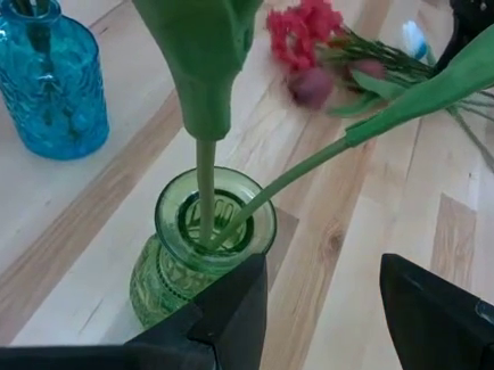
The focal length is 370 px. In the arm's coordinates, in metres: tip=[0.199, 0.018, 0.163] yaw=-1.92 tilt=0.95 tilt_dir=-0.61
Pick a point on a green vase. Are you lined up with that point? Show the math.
Green vase: at (176, 269)
Where the gripper would land if it went straight down: (220, 362)
Offset right in the picture ≈ -0.041 m
Offset up in the picture ≈ 0.014 m
Picture right, in the arm's axes = (cos(yaw), sin(yaw)) = (cos(-1.92), sin(-1.92)) = (-0.342, -0.940)
Picture up, in the arm's axes = (-sin(yaw), cos(yaw)) = (0.940, -0.342)
Move = offset right × picture right + offset up × picture up = -0.041 × (-0.342, -0.940) + 0.014 × (0.940, -0.342) = (0.027, 0.034) m
Goal = tip + move = (0.199, 0.018) + (0.027, 0.034) = (0.226, 0.052) m
Length of the move = √(0.027² + 0.034²) = 0.043 m
Lined up (within 0.02 m)? 0.043 ≥ 0.02, so no
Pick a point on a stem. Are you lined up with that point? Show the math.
Stem: at (204, 146)
Where the gripper would land if it went straight down: (220, 362)
Offset right in the picture ≈ -0.040 m
Offset up in the picture ≈ 0.020 m
Picture right, in the arm's axes = (cos(yaw), sin(yaw)) = (cos(-1.92), sin(-1.92)) = (-0.342, -0.940)
Picture up, in the arm's axes = (-sin(yaw), cos(yaw)) = (0.940, -0.342)
Move = offset right × picture right + offset up × picture up = -0.040 × (-0.342, -0.940) + 0.020 × (0.940, -0.342) = (0.032, 0.031) m
Goal = tip + move = (0.199, 0.018) + (0.032, 0.031) = (0.231, 0.049) m
Length of the move = √(0.032² + 0.031²) = 0.045 m
Lined up (within 0.02 m)? 0.045 ≥ 0.02, so no
